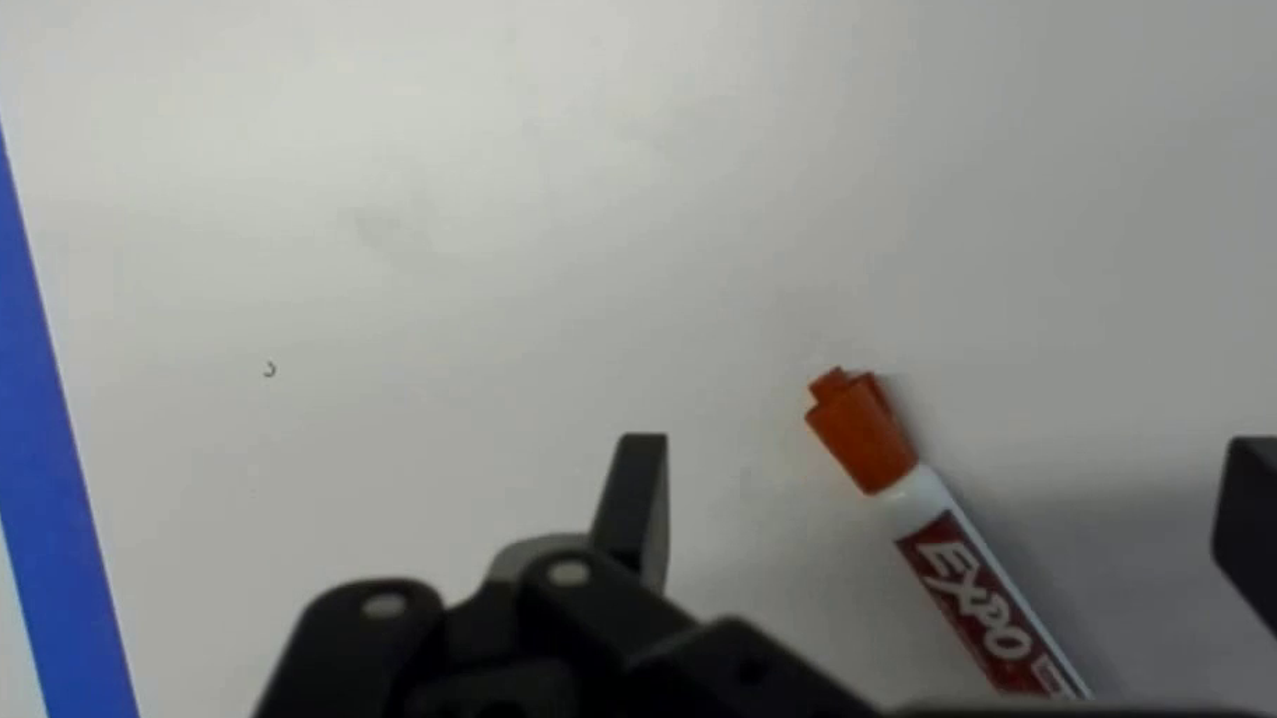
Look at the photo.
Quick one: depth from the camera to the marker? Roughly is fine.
About 23 centimetres from the camera.

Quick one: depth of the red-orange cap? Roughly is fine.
About 23 centimetres from the camera.

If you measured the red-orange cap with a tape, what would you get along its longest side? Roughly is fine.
Somewhere around 3 centimetres.

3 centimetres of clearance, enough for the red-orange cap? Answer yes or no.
yes

